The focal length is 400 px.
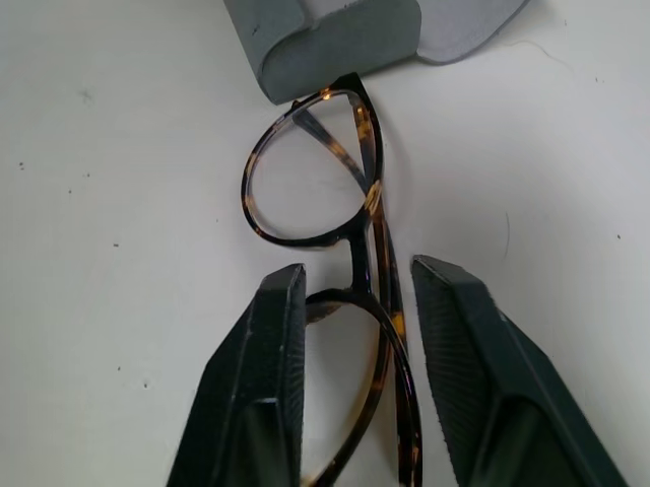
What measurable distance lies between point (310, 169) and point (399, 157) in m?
0.030

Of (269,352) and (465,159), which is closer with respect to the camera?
(269,352)

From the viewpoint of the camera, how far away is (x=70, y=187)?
0.126 metres

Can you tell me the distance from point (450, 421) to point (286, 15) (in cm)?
11.2

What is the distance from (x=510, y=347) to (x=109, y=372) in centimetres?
9.9

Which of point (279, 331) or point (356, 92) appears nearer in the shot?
point (279, 331)

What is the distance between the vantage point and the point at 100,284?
0.116 m

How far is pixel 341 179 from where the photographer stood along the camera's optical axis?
129 millimetres

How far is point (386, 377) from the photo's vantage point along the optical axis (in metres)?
0.106

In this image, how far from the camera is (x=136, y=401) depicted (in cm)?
10.6

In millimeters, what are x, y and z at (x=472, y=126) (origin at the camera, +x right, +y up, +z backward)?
(53, 41, -139)

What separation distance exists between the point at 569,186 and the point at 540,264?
0.032m

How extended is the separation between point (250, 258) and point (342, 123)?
55mm

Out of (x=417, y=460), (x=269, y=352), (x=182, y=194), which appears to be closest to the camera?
(x=269, y=352)

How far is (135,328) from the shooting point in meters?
0.112

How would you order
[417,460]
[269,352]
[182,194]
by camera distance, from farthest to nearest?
1. [182,194]
2. [417,460]
3. [269,352]

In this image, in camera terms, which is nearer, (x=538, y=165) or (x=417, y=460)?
(x=417, y=460)

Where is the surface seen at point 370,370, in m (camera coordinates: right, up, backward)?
(0.013, -0.034, -0.108)

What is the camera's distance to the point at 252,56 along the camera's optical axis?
123mm

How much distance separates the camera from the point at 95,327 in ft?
0.367

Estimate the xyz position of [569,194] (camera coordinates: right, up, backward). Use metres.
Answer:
(0.082, 0.016, -0.132)

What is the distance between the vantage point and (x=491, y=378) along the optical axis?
6.0 centimetres

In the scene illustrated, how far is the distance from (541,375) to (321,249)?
0.071 meters
